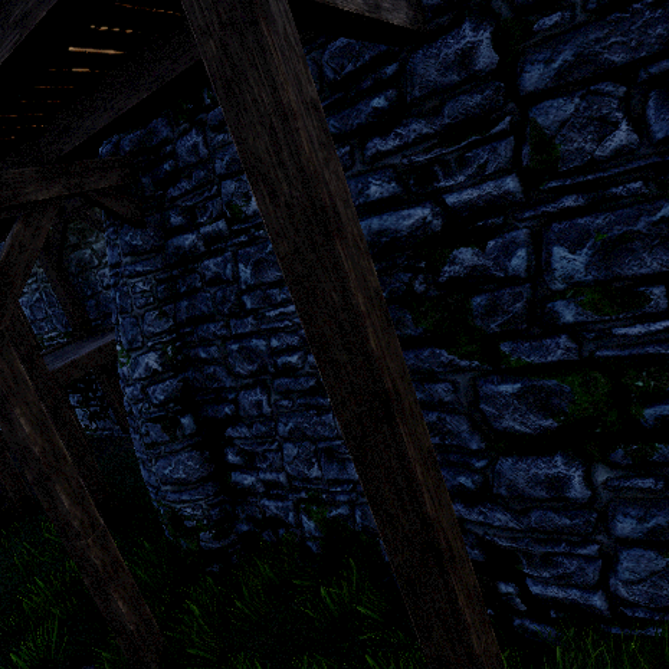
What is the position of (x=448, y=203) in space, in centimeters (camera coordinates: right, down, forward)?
(94, -109, 376)

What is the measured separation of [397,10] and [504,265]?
6.66 ft

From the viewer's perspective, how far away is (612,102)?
3.06 m

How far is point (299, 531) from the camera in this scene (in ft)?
19.1

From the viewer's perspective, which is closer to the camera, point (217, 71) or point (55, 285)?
point (217, 71)

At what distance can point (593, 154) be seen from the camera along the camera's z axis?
3196 mm

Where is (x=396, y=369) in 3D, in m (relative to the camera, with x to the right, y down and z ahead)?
(0.29, 0.16, 2.17)

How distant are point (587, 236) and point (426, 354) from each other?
5.31ft

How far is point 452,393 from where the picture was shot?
4178 mm

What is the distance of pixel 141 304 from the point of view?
582 centimetres

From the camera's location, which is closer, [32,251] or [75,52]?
[75,52]

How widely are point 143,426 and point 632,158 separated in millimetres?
6065

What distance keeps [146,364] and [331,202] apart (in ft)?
15.9

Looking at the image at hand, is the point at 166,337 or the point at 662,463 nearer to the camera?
the point at 662,463

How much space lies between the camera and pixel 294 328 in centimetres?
504

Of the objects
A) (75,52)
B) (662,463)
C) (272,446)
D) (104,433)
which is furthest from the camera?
(104,433)

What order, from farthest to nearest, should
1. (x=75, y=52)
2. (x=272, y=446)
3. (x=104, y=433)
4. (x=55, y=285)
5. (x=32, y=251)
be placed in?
1. (x=104, y=433)
2. (x=55, y=285)
3. (x=272, y=446)
4. (x=32, y=251)
5. (x=75, y=52)

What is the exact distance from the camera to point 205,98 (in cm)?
490

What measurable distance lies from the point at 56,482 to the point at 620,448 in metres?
5.02

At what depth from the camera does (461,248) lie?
3.82m

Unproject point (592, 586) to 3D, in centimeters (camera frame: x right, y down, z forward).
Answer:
(209, 203, 398)

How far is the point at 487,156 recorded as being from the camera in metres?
3.53

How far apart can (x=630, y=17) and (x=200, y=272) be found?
4.69 m
